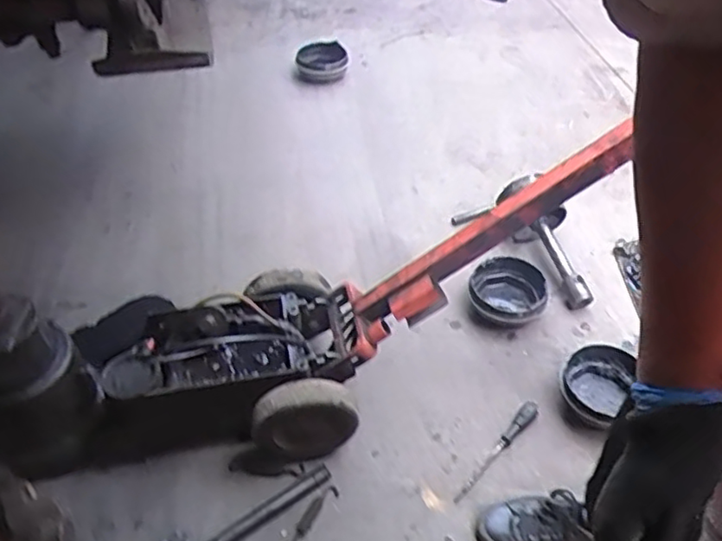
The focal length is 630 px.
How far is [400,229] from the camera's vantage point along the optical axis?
1.52 m

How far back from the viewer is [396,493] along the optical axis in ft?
3.40

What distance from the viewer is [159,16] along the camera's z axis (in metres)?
1.26

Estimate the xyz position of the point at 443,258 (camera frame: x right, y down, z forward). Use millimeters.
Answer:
(132, -19, 1002)

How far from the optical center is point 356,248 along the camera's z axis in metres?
1.50

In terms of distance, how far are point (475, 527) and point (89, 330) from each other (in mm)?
834

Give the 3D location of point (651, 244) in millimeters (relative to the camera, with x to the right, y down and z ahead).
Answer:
(178, -16, 375)

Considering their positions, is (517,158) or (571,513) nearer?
(571,513)

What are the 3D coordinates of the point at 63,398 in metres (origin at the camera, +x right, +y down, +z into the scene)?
(-0.456, 0.197, 0.995)

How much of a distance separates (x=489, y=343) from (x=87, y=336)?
2.637 ft

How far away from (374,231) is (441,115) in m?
0.50

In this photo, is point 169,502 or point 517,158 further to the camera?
point 517,158

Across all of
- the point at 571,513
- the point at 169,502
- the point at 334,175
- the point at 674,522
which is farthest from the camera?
the point at 334,175

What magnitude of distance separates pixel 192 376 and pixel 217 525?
0.774 ft

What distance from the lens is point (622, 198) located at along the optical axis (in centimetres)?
149.4

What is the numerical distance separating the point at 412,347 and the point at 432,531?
36.3cm

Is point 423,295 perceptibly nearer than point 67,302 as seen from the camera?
Yes

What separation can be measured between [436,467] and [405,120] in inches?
41.38

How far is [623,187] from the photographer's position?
151.1 cm

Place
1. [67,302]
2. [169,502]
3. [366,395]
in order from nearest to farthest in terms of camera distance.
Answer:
[169,502] < [366,395] < [67,302]

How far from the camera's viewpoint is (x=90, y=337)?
128.3cm

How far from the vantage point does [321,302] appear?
1136 millimetres

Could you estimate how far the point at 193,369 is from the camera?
1042 mm
